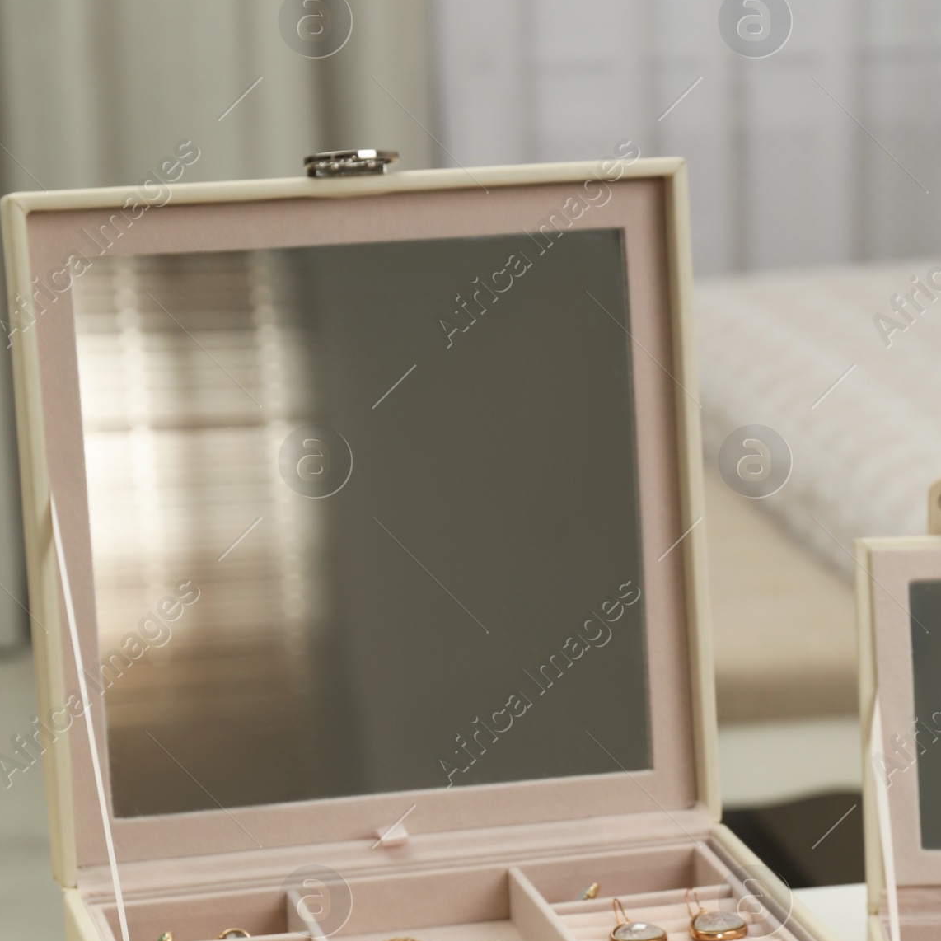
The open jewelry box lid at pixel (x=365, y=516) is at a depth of 40.9 inches.
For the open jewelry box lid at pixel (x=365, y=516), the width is 9.8 inches.
